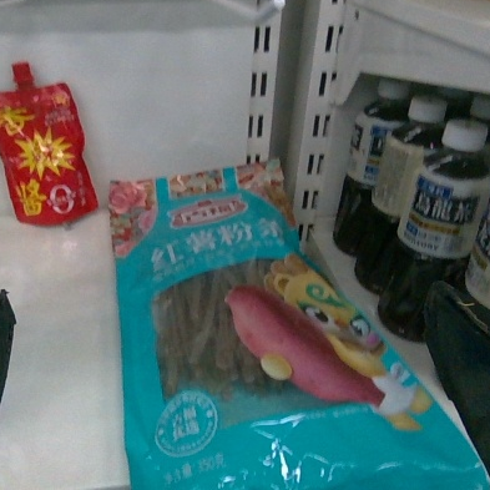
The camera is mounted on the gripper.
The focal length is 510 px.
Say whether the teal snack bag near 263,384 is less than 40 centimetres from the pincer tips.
yes
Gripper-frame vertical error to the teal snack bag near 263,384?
down by 19.4 centimetres
